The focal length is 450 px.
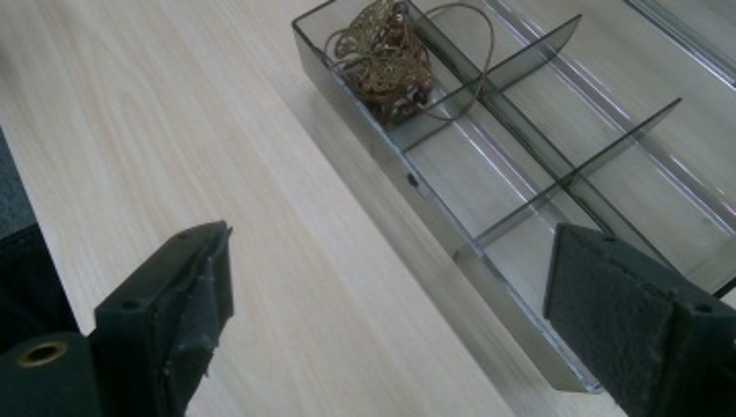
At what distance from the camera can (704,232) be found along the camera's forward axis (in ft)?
0.646

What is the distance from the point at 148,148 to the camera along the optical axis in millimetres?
223

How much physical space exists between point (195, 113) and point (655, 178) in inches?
8.87

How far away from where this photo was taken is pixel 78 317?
0.192 meters

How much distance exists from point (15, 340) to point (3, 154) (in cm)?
90.1

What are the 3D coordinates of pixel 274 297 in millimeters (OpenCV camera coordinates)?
(-41, 39, 193)

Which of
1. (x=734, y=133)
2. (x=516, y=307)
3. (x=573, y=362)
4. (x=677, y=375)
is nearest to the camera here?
(x=677, y=375)

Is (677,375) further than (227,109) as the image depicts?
No

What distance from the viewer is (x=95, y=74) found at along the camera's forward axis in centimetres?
24.3

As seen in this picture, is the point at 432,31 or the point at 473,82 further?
the point at 432,31

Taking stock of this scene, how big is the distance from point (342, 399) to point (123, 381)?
0.128 m

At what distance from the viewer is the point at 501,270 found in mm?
193

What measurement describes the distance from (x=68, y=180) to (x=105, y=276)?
59 millimetres

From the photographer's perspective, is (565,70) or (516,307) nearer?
(516,307)

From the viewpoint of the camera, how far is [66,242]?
0.674 feet

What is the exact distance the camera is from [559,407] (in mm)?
175

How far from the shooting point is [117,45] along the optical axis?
25.0cm

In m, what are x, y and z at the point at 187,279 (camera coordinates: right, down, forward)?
(-0.031, 0.012, 0.074)

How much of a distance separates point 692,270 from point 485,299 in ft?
0.300

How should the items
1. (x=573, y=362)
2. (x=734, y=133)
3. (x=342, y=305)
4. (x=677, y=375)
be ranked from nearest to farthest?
(x=677, y=375) < (x=573, y=362) < (x=342, y=305) < (x=734, y=133)

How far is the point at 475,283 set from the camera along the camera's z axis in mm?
173

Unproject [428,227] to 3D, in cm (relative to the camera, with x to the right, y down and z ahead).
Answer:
(2.5, 0.8, 19.1)

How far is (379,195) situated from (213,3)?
157 mm
